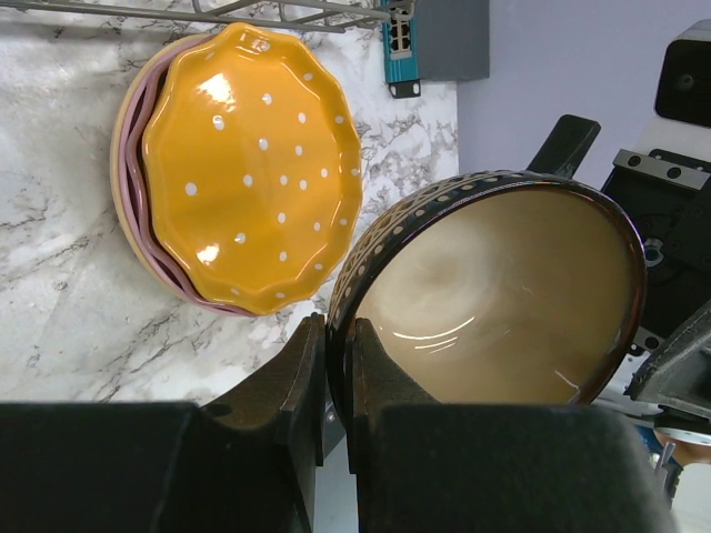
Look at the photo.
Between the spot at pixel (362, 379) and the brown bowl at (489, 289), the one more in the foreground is the spot at pixel (362, 379).
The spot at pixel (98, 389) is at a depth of 28.0 cm.
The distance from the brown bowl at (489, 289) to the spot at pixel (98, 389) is 25.4 cm.
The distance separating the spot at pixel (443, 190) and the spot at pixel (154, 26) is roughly 26.7 cm.
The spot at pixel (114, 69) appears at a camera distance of 26.7 cm.
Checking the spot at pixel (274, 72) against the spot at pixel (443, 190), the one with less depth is the spot at pixel (443, 190).
